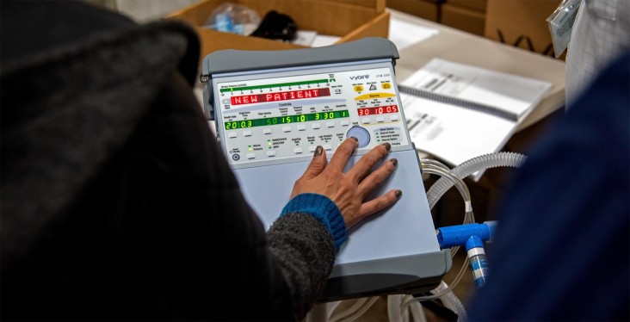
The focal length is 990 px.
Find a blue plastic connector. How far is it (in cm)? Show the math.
Position in the image: (471, 244)
Edge pixels: (457, 226), (487, 274)
Size in the image = sqrt((487 - 457)**2 + (274 - 226)**2) = 57 px
True size ~ 6.9 cm
Distance = focal length * true size / size in the image = 990 * 6.9 / 57 = 119.8 cm
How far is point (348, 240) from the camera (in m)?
1.184
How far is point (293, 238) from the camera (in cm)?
105.4
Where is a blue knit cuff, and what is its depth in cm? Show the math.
Position in the image: (320, 213)
Edge pixels: (295, 196), (347, 232)
Size in the image = sqrt((347 - 295)**2 + (232 - 196)**2) = 63 px
True size ~ 7.2 cm
Distance = focal length * true size / size in the image = 990 * 7.2 / 63 = 113.1 cm
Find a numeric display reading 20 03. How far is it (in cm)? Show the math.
Position in the image: (286, 120)
Edge pixels: (225, 126), (348, 114)
Size in the image = sqrt((348 - 225)**2 + (126 - 114)**2) = 124 px
True size ~ 15.6 cm
Distance = focal length * true size / size in the image = 990 * 15.6 / 124 = 124.5 cm
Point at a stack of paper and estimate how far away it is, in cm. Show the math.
Position in the image: (466, 108)
Edge pixels: (405, 115), (541, 98)
Size in the image = sqrt((541 - 405)**2 + (115 - 98)**2) = 137 px
True size ~ 24.1 cm
Distance = focal length * true size / size in the image = 990 * 24.1 / 137 = 174.2 cm
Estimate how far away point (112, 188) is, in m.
0.828
